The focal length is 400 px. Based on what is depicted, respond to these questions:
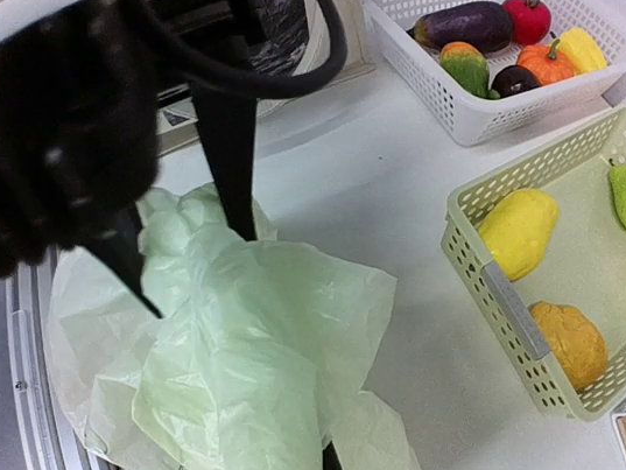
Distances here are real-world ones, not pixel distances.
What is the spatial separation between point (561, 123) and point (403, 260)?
0.962 ft

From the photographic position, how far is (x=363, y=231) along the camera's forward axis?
1.260 feet

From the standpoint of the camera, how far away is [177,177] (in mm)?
431

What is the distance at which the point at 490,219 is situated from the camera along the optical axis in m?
0.330

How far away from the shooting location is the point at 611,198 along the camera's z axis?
37.7 cm

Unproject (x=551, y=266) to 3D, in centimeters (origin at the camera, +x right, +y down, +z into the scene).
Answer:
(23.6, 3.3, 34.8)

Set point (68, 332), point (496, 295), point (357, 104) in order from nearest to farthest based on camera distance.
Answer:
point (68, 332)
point (496, 295)
point (357, 104)

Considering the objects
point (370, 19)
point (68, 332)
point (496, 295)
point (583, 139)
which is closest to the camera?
point (68, 332)

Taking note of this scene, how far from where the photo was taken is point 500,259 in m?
0.309

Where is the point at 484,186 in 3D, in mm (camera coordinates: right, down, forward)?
(145, -40, 316)

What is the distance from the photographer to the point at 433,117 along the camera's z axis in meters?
0.447

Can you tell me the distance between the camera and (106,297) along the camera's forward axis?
18.9cm

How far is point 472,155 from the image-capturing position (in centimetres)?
41.8

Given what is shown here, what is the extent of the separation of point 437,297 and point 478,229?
0.071 meters

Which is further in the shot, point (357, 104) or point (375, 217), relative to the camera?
point (357, 104)

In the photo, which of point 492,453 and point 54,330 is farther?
point 492,453

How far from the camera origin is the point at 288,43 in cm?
34.0

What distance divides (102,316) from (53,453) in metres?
0.226

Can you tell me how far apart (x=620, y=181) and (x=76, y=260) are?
50.0 cm

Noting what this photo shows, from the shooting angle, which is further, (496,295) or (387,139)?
(387,139)

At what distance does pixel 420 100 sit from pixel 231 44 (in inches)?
15.71

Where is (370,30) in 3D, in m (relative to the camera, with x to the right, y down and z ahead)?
(0.070, -0.242, 0.433)

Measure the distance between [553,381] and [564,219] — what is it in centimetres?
19.3
